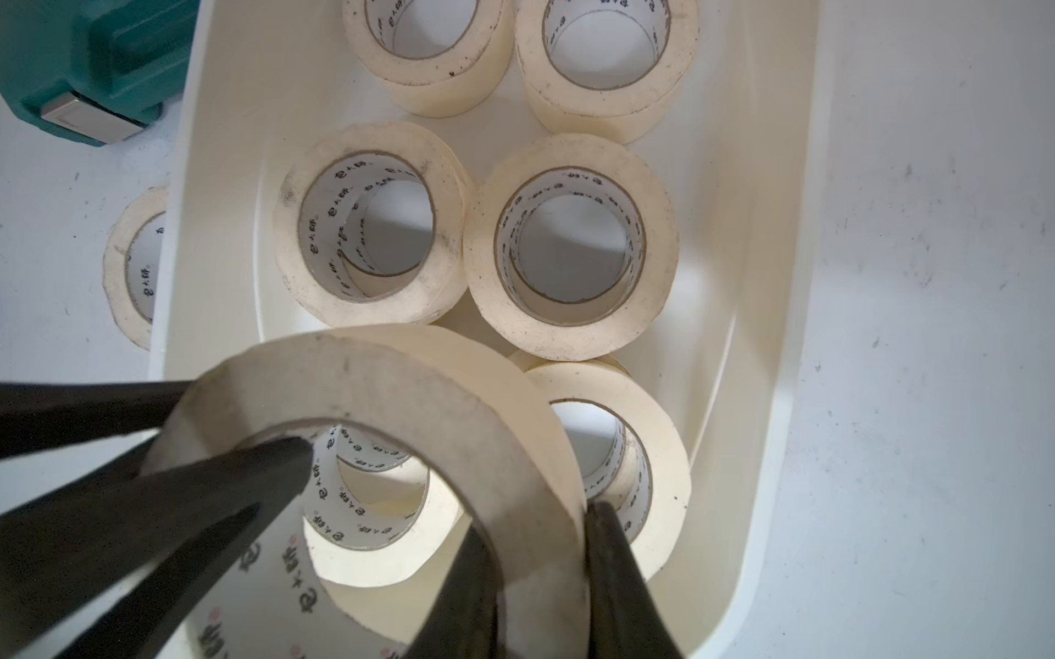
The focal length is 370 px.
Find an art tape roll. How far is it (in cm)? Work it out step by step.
Pixel: (584, 166)
Endpoints: (465, 247), (677, 247)
Apparent span = 677 − 465 = 212 px
Actual span ≈ 11.5 cm
Distance = focal length × actual span / apparent span = 370 × 11.5 / 212 = 20.1 cm
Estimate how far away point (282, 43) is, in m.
0.242
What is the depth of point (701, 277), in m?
0.259
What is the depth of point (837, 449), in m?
0.253
